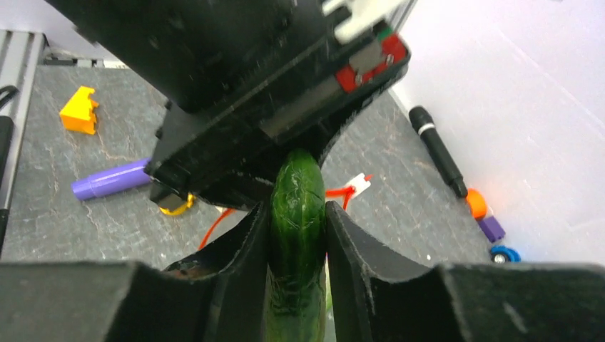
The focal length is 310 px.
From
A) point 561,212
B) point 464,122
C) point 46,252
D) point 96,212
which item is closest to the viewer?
point 46,252

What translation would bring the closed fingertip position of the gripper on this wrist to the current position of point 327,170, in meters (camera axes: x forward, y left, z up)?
(0.398, -0.049, 0.019)

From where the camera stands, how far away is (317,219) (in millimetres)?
129

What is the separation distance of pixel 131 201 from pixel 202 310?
0.419 meters

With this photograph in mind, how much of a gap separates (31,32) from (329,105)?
696mm

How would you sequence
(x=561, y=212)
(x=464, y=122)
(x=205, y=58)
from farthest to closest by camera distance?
(x=464, y=122)
(x=561, y=212)
(x=205, y=58)

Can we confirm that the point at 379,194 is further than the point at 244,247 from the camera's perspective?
Yes

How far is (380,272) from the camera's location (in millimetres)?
67

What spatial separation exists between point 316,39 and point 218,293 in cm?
6.7

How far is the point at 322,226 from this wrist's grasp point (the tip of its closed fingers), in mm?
21

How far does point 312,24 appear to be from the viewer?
0.088 meters

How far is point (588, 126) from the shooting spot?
44.3 centimetres

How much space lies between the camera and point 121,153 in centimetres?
45.2

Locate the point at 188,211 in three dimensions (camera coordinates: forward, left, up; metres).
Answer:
(0.428, 0.156, -0.056)

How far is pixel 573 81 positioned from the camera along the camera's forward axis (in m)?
0.453

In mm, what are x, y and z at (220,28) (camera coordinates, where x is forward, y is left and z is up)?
(84, 22, 39)

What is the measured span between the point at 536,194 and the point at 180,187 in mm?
594

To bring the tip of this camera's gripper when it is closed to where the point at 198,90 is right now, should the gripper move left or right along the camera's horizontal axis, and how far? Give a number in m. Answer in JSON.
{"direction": "left", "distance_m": 0.031}

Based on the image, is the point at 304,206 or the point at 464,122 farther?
the point at 464,122

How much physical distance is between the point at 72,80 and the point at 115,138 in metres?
0.148

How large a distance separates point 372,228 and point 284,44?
446mm

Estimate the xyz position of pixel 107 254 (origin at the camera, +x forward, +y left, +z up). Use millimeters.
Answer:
(366, 232, -99)

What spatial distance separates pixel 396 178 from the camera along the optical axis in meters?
0.586

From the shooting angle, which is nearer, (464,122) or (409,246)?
(409,246)

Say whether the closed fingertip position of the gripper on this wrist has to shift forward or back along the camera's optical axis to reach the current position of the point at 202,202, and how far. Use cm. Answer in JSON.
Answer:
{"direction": "forward", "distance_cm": 29.1}

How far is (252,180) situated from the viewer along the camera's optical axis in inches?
5.91

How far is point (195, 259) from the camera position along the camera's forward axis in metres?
0.079
